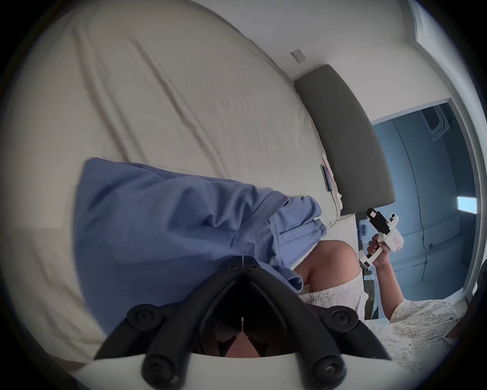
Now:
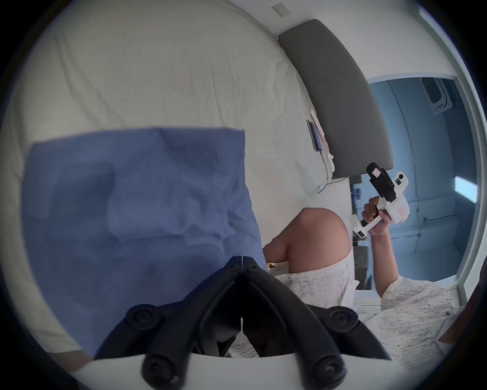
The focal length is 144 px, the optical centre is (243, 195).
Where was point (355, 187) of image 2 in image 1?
[361, 223]
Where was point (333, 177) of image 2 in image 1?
[341, 214]
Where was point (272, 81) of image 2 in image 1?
[297, 133]
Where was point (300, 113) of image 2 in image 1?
[316, 159]
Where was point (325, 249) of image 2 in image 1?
[341, 269]
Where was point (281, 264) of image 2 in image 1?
[305, 286]
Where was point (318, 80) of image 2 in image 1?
[328, 124]
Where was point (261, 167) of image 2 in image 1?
hidden
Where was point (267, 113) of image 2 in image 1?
[297, 162]
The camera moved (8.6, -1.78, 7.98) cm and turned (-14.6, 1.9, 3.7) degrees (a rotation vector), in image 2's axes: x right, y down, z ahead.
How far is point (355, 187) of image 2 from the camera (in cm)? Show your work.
In image 1: (361, 223)
Lens distortion: too large to triangulate
Depth by eye ≈ 401.9 cm
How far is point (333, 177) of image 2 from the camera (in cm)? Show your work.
In image 1: (341, 214)
Lens distortion: too large to triangulate
Depth by eye ≈ 91.9 cm
